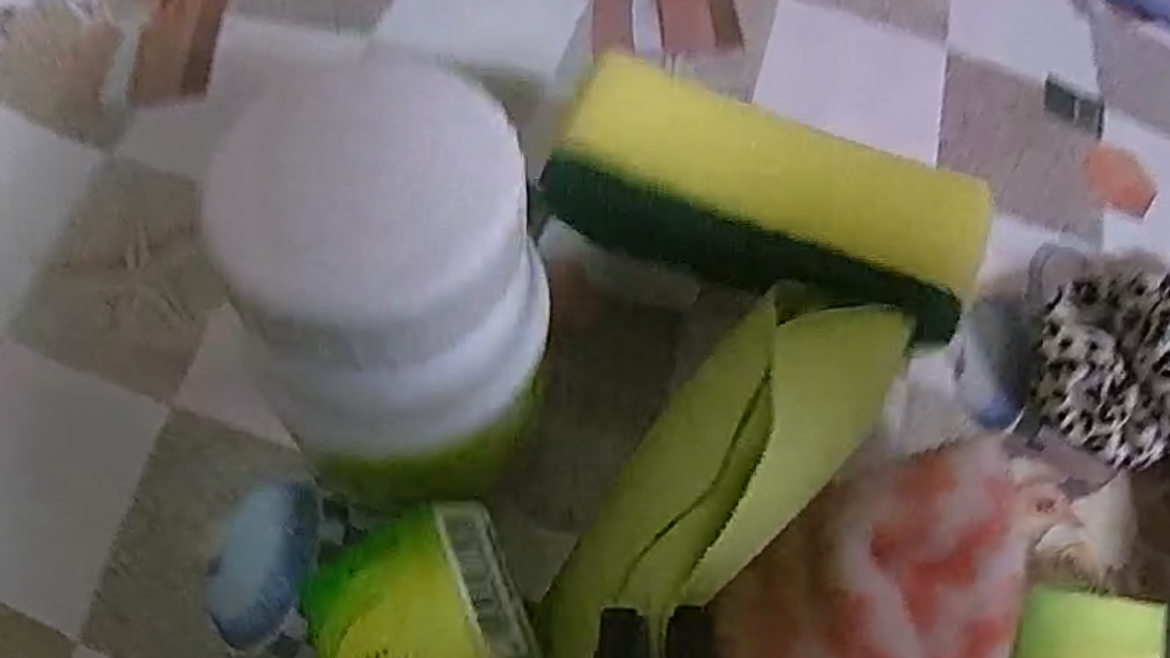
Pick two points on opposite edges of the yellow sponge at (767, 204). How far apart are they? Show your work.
Physical size ≈ 3.6 cm
Edge pixels: (739, 286), (796, 123)
Size in the image = √((796 − 739)² + (286 − 123)²) = 173 px
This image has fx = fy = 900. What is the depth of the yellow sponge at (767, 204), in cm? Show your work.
Distance = focal length × physical size / size in the image = 900 × 3.6 / 173 = 18.7 cm
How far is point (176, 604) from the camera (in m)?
0.193
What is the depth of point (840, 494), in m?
0.181
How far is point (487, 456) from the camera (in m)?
0.176
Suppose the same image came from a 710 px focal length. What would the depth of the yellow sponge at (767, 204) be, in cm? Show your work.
Distance = focal length × physical size / size in the image = 710 × 3.6 / 173 = 14.8 cm
